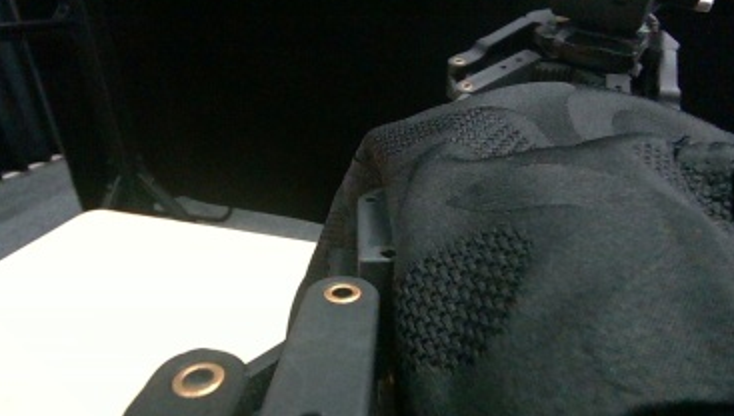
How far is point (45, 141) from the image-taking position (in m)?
2.206

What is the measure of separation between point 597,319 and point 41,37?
1451 millimetres

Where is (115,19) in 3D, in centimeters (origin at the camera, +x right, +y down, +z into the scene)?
(-73.9, -55.4, 125.1)

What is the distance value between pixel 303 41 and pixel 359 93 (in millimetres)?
198

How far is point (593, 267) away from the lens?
2.43 inches

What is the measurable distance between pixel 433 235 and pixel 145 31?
4.733 feet

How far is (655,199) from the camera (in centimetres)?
6.7

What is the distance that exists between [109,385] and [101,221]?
0.320m

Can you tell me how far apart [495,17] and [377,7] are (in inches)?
10.81

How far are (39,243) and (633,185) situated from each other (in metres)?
0.670

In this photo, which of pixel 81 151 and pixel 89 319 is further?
pixel 81 151

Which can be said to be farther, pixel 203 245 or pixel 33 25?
pixel 33 25

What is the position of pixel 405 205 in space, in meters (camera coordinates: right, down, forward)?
(0.007, -0.001, 0.085)

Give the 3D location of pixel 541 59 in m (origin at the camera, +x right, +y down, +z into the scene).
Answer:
(0.089, -0.076, 0.223)

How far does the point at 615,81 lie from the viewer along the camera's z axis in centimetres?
20.1

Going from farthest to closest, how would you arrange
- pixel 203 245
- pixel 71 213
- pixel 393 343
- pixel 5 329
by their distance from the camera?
pixel 71 213 → pixel 203 245 → pixel 5 329 → pixel 393 343

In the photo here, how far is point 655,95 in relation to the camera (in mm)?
192

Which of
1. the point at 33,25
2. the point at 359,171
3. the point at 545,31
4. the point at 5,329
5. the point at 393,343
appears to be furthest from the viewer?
the point at 33,25

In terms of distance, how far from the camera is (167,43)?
1.249 meters

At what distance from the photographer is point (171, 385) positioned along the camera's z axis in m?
0.059

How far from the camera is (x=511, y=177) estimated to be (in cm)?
7.6

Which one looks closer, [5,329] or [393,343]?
[393,343]

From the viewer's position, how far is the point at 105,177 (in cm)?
148.6
